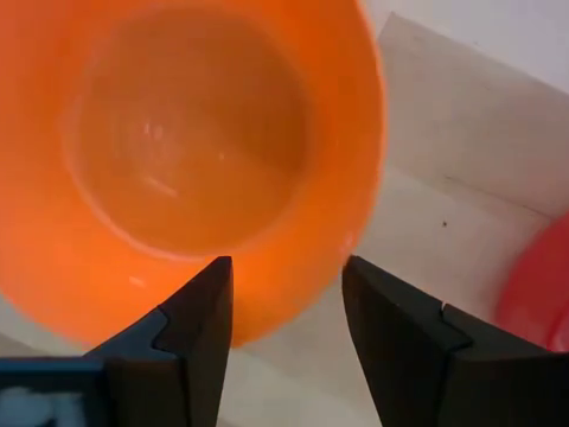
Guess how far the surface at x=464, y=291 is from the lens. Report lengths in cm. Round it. 14 cm.
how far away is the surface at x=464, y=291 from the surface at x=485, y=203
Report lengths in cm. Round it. 3 cm.
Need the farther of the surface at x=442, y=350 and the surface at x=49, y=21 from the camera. The surface at x=49, y=21.
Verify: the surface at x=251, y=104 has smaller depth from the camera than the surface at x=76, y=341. No.
